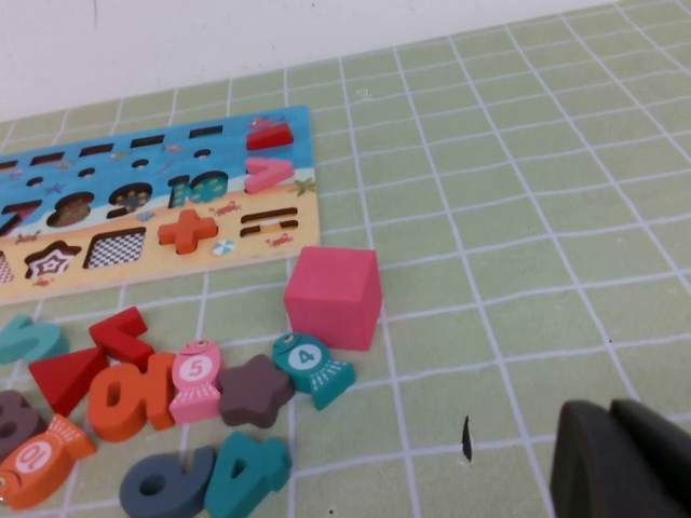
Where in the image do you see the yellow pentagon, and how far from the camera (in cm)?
I can't tell, because I don't see any yellow pentagon.
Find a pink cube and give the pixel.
x=334, y=297
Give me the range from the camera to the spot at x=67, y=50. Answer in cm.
The spot at x=67, y=50 sits about 58.5 cm away.
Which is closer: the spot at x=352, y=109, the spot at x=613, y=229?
That's the spot at x=613, y=229.
